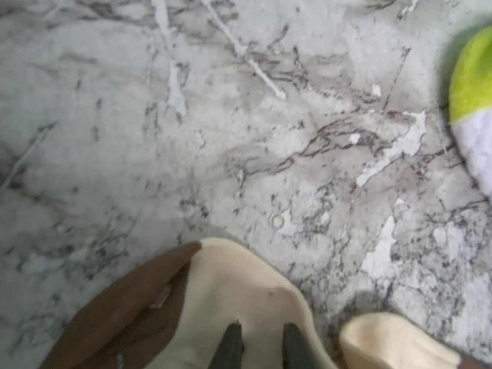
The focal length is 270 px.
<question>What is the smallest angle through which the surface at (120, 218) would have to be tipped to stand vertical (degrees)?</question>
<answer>90</answer>
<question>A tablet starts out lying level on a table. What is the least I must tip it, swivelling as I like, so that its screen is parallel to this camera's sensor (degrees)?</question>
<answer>12</answer>
